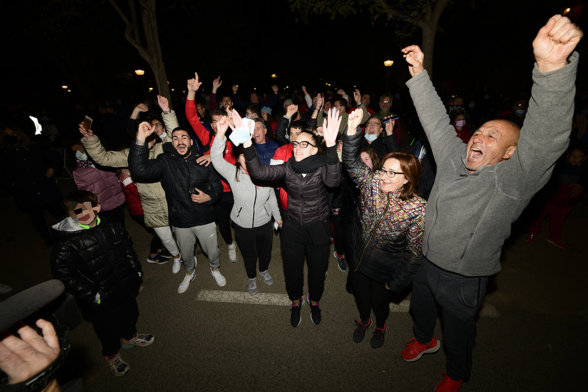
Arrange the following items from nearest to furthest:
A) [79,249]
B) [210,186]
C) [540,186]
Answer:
[540,186] < [79,249] < [210,186]

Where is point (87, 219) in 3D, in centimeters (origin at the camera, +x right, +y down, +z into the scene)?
(-188, 21, 235)

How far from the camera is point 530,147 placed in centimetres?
146

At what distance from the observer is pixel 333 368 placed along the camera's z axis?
9.15ft

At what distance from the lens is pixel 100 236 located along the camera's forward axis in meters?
2.38

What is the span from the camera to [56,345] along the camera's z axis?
106 cm

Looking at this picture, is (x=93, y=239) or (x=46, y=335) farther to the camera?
(x=93, y=239)

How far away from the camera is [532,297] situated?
3.64 m

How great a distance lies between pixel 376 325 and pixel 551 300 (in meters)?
2.67

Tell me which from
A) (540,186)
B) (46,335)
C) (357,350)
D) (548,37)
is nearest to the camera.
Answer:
(46,335)

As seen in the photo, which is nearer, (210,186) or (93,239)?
(93,239)

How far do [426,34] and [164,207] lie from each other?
7316mm

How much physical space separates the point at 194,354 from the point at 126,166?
2653 millimetres

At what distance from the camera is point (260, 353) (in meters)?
2.96

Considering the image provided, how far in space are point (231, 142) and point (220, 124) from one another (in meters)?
1.19

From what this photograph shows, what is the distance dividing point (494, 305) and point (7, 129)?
312 inches

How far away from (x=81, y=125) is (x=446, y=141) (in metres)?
4.00

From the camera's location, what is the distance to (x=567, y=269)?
4.16 metres

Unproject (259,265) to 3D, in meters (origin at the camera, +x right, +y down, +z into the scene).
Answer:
(-0.53, 1.07, 3.96)

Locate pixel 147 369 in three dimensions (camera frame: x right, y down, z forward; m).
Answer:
(-1.60, 1.90, 2.81)

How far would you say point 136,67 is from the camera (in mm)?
23484

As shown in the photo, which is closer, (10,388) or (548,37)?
(10,388)

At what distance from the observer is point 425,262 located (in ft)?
7.63
